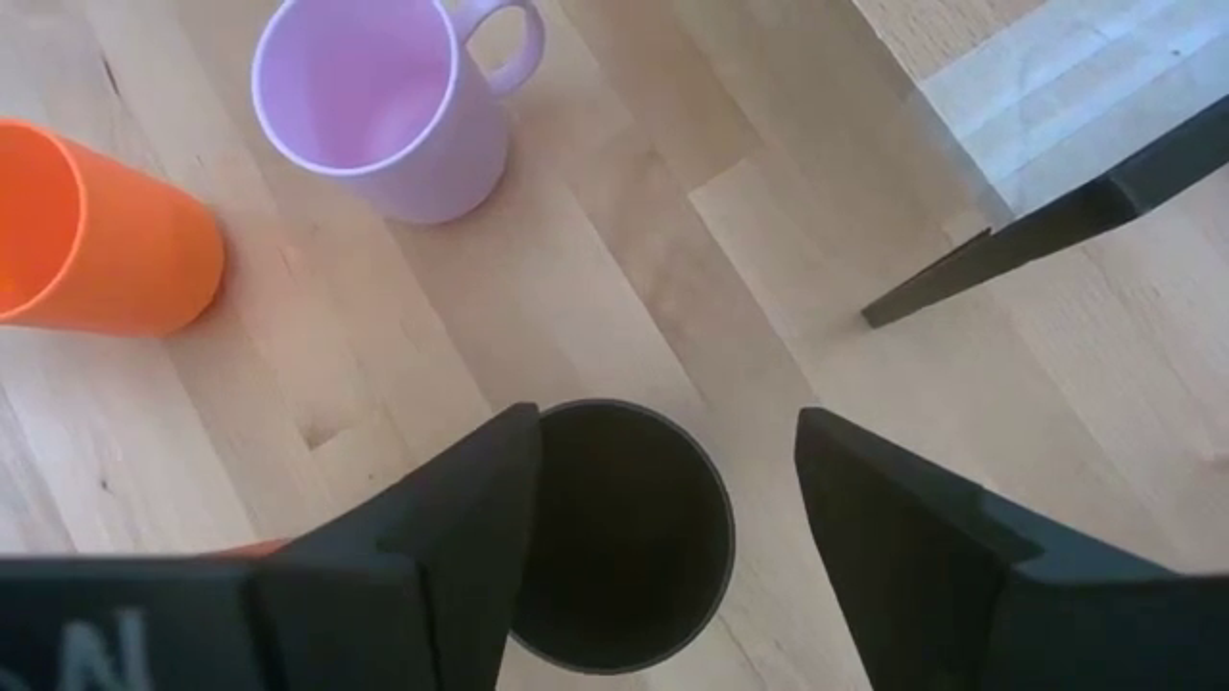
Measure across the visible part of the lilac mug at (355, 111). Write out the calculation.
Real span ≈ 10.2 cm
Endpoints: (256, 111), (502, 111)
Span in pixels = 502 − 256 = 246 px
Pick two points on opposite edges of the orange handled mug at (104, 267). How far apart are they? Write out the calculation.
Real span ≈ 7.7 cm
Endpoints: (98, 331), (115, 161)
Span in pixels = √((115 − 98)² + (331 − 161)²) = 171 px
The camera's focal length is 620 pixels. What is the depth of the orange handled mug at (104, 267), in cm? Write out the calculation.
Distance from the camera = focal length × real span ÷ span in pixels = 620 × 7.7 ÷ 171 = 27.9 cm
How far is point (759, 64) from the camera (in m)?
0.313
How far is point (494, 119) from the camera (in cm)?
29.1
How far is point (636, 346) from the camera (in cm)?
30.6
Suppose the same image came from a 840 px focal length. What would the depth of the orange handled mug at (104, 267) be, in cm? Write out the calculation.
Distance from the camera = focal length × real span ÷ span in pixels = 840 × 7.7 ÷ 171 = 37.8 cm
